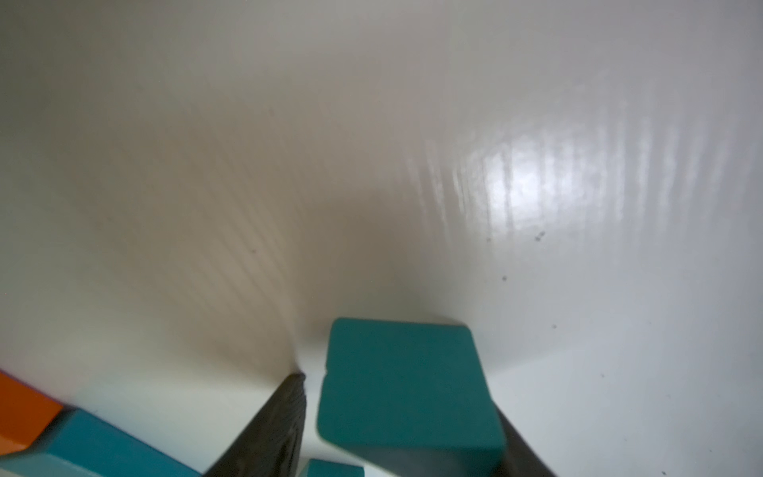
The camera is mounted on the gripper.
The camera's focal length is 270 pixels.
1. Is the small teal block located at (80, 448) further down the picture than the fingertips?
Yes.
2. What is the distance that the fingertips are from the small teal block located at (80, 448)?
~11.7 cm.
